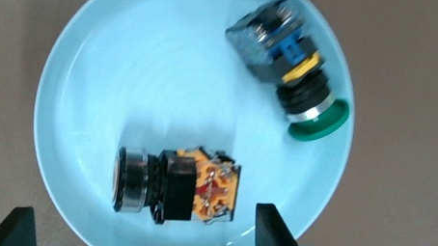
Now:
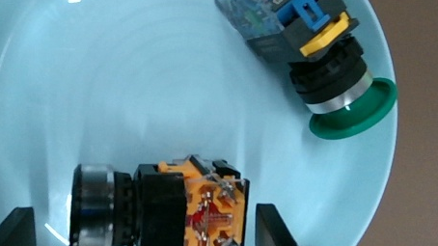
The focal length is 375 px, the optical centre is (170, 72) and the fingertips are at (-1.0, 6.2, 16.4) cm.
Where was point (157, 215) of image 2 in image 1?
[176, 185]
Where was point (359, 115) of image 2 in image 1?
[324, 124]
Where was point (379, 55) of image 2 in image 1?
[341, 81]
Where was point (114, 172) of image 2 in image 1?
[147, 154]
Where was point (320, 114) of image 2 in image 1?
[296, 122]
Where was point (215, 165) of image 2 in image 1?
[217, 154]
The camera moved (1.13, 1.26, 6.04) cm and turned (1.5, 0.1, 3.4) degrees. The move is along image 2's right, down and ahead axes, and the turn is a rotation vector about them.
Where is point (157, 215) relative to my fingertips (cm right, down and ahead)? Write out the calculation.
In image 1: (176, 185)
Lens distortion: small
Without the rotation = (176, 185) rotated by (-1.5, -0.1, -3.4) degrees = (182, 195)
Shift in x = 182 - 157 = 25 px
Pixels from centre = 182 - 170 = 12 px
Depth = (focal length * move right - pixels from centre * move ahead) / shift = (375 * 1.13 - 12 * 6.04) / 25 = (423.75 - 72.48) / 25 = 351.27 / 25 = 14.1 cm
Right of the camera = (x - centre x) * depth / focal length = (157 - 170) * 14.1 / 375 = -0.5 cm
Down from the camera = (y - centre y) * depth / focal length = (215 - 72) * 14.1 / 375 = 5.4 cm
Offset = (right, down, depth) - fingertips = (-0.5, 5.4, 14.1) - (-1.0, 6.2, 16.4) = (0.5, -0.8, -2.3) cm
Between the fingers? maybe
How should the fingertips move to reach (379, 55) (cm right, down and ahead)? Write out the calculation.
In image 1: (341, 81)
Lens distortion: small
Without the rotation = (341, 81) rotated by (-1.5, -0.1, -3.4) degrees = (341, 81)
Shift in x = 341 - 379 = -38 px
Pixels from centre = 341 - 170 = 171 px
Depth = (focal length * move right - pixels from centre * move ahead) / shift = (375 * 1.13 - 171 * 6.04) / (-38) = (423.75 - 1032.84) / (-38) = -609.09 / (-38) = 16.0 cm
Right of the camera = (x - centre x) * depth / focal length = (379 - 170) * 16.0 / 375 = 8.9 cm
Down from the camera = (y - centre y) * depth / focal length = (55 - 72) * 16.0 / 375 = -0.7 cm
Offset = (right, down, depth) - fingertips = (8.9, -0.7, 16.0) - (-1.0, 6.2, 16.4) = (9.9, -6.9, -0.4) cm
Between the fingers? no
